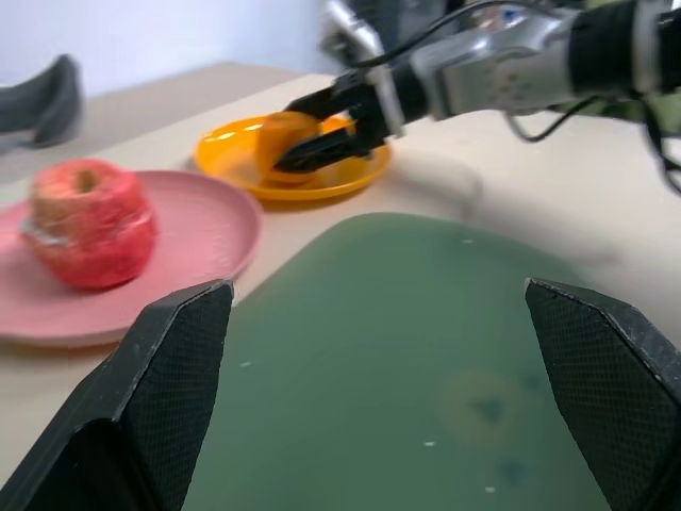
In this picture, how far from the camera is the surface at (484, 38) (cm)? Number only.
31.8
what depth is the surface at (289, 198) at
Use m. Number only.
0.353
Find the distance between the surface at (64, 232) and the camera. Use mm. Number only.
239
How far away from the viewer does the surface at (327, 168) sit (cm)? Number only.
42.3
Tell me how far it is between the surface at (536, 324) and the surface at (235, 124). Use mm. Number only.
446
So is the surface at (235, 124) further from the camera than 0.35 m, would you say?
yes
